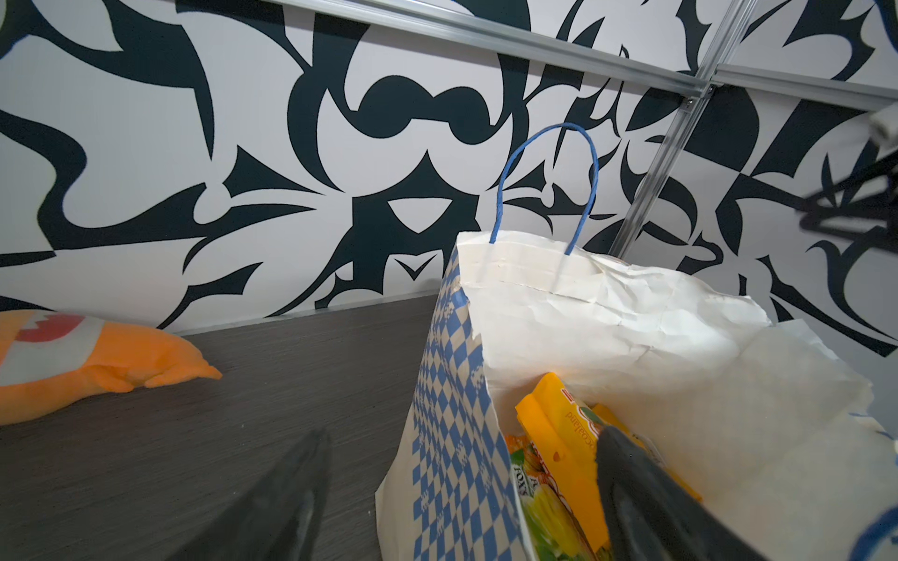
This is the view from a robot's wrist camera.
The approach-axis offset between the TCP and the yellow-orange mango packet at (562,427) is fourteen centimetres.
The left/right gap between the gripper fingers and the yellow-orange mango packet at (562,427) measures ten centimetres right.
